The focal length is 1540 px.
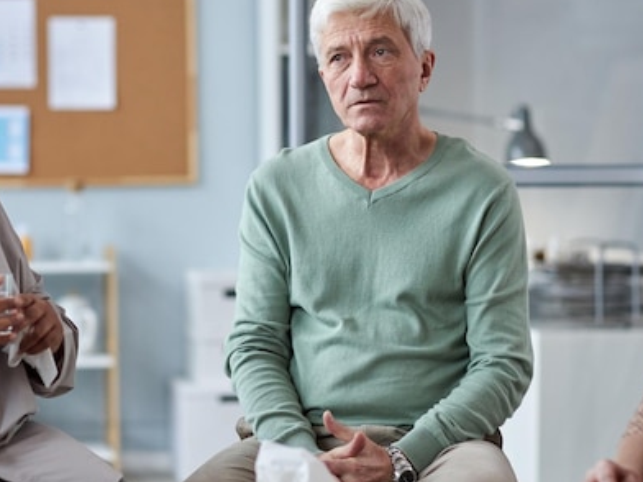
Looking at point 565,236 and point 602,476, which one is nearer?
point 602,476

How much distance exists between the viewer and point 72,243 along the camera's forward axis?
5772mm

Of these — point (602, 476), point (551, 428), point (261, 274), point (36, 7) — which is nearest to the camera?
point (602, 476)

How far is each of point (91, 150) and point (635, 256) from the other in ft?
6.90

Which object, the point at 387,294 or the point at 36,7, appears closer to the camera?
the point at 387,294

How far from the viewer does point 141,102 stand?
5767 mm

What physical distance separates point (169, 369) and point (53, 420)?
1.57ft

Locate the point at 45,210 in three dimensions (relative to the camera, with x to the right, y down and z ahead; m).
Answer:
(-1.04, -0.11, 5.75)

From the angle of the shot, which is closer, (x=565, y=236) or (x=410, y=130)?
(x=410, y=130)

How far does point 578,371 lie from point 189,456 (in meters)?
1.53

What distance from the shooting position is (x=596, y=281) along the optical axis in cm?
465

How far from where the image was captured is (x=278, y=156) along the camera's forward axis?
8.87 ft

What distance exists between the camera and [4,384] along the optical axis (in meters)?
2.44

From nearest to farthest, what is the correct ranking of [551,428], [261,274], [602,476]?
[602,476] < [261,274] < [551,428]

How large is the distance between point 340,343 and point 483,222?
311 mm

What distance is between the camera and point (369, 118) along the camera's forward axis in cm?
257

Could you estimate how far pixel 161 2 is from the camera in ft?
18.8

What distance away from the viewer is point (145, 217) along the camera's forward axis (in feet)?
19.1

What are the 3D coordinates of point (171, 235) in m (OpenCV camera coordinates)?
(-0.57, -0.02, 5.83)

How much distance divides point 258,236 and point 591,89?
2.53m

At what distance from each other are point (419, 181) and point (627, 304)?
7.34 ft

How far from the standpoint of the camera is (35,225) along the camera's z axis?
5.74m

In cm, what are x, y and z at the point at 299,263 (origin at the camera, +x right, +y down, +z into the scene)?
(-4, 4, 260)
